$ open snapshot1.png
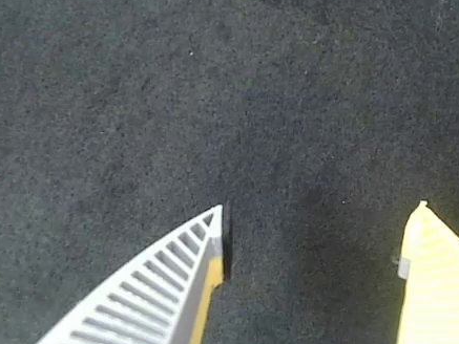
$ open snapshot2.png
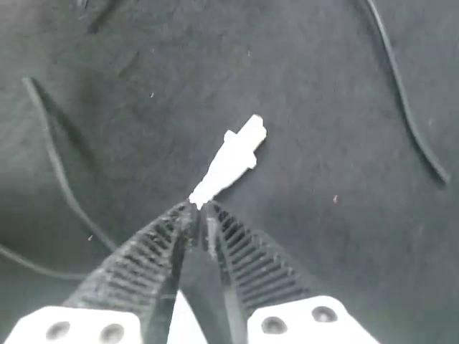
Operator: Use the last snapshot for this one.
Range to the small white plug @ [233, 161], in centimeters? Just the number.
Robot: 16.7
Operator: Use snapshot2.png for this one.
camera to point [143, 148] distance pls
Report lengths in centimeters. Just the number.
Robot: 17.2
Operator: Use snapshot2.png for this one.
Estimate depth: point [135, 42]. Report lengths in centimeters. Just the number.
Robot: 17.0
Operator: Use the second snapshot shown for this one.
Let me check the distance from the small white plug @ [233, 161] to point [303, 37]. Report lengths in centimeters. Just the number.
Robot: 7.5
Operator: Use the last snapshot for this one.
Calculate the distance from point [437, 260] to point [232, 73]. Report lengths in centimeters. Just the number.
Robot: 14.9
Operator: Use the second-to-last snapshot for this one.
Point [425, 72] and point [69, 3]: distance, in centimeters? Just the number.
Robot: 13.0
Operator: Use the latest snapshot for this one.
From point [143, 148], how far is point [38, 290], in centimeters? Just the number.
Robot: 9.4
